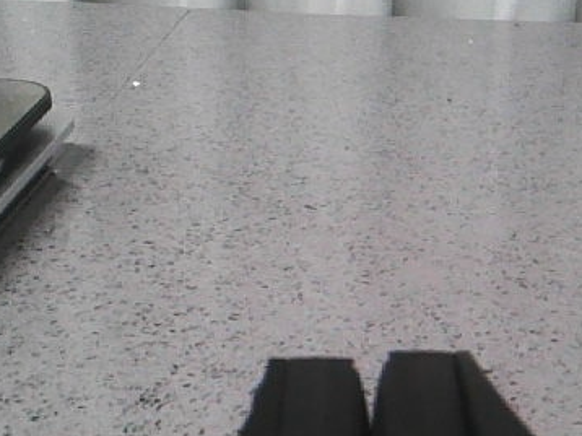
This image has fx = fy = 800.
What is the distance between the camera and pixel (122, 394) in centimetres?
24.7cm

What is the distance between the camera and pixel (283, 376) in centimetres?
10.3cm

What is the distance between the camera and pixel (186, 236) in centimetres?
33.3cm

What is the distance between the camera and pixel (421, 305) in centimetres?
28.9cm

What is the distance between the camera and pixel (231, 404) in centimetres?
24.3cm

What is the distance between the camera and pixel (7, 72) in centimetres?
52.1cm

